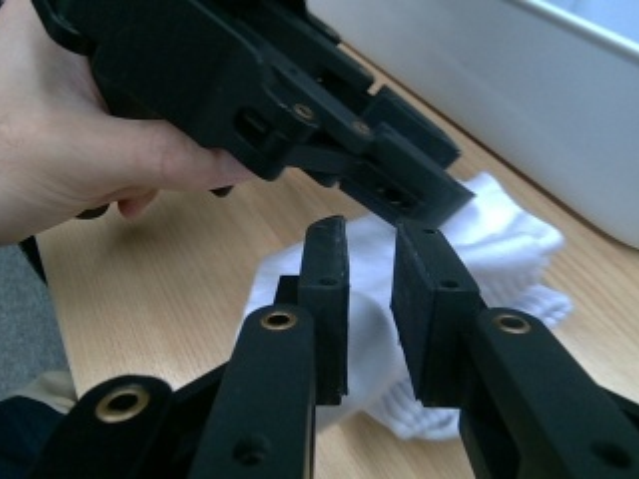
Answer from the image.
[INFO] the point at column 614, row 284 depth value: 168 millimetres
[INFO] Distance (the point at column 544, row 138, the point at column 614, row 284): 65 millimetres
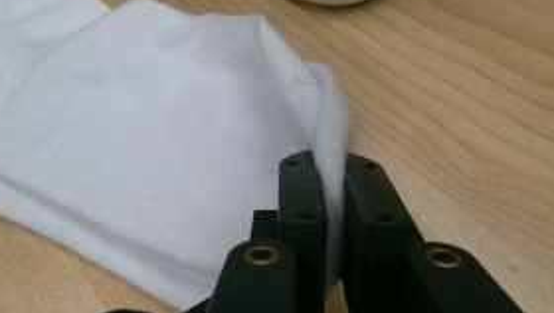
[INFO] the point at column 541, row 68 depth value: 148 millimetres
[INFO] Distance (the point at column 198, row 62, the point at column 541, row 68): 121 millimetres
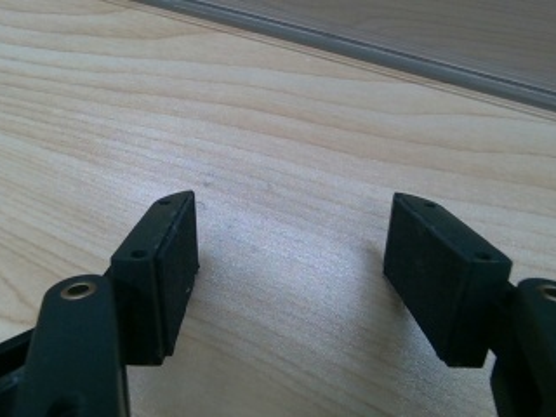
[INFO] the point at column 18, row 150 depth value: 126 millimetres
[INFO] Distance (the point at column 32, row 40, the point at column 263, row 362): 159 millimetres
